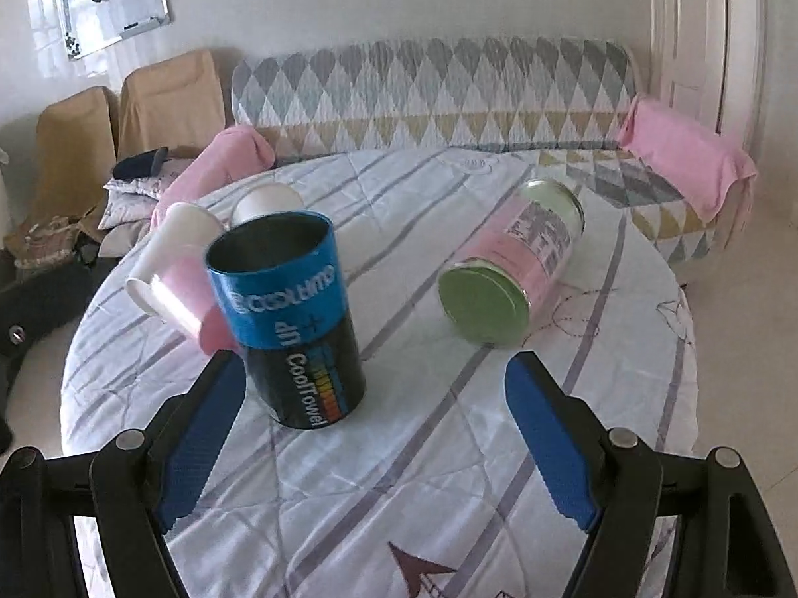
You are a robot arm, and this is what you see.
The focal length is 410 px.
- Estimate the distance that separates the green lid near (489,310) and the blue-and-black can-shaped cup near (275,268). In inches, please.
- approx 5.3 in
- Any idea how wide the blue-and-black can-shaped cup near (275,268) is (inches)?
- Probably around 2.3 in.
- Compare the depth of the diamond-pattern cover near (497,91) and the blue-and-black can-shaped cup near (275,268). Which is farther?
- The farther one is the diamond-pattern cover.
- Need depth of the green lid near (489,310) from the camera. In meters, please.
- About 0.237 m from the camera.
